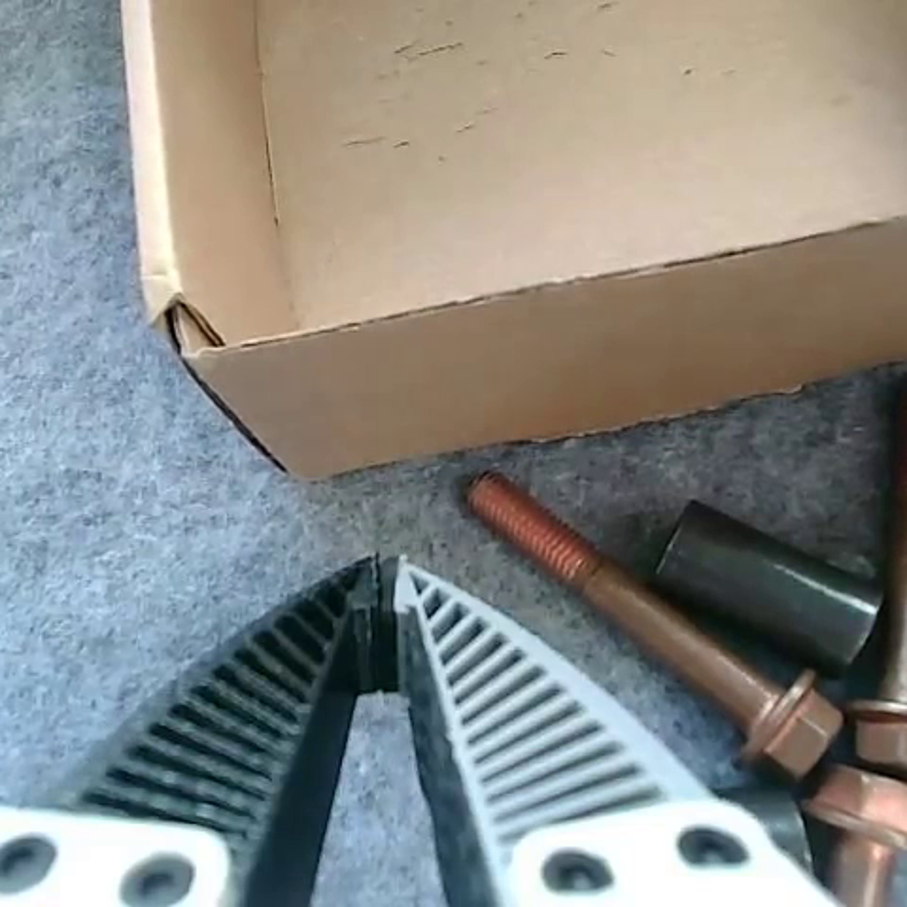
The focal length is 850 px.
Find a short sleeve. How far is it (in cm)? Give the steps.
Location: (764, 582)
Edge pixels: (749, 628), (790, 545)
Size in pixels = √((790 - 749)² + (628 - 545)²) = 93 px
Physical size ≈ 1.5 cm
Depth = focal length · physical size / size in pixels = 850 · 1.5 / 93 = 13.7 cm
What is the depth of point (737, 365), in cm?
14.2
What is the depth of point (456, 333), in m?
0.114
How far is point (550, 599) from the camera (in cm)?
15.5
